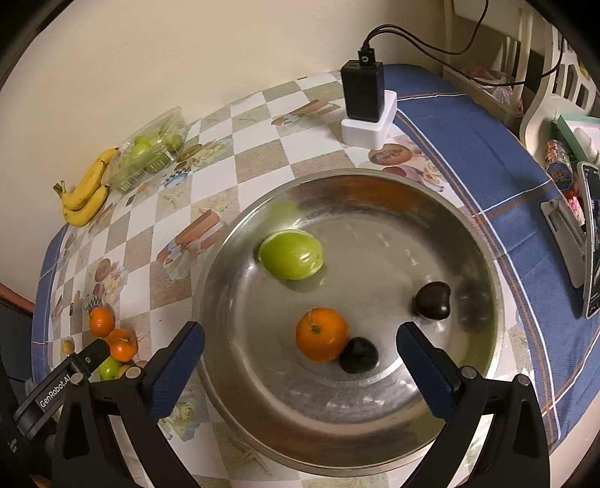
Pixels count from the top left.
<question>Please work out how wide the orange @ (321, 331) is. Use inches. Just the number.</question>
<answer>1.4</answer>
<question>For the white holder @ (357, 133) and the orange @ (321, 331), which is farther from the camera?</question>
<answer>white holder</answer>
<question>please estimate depth for the bowl @ (388, 234)
Use inches. Just the number.</question>
<answer>7.4</answer>
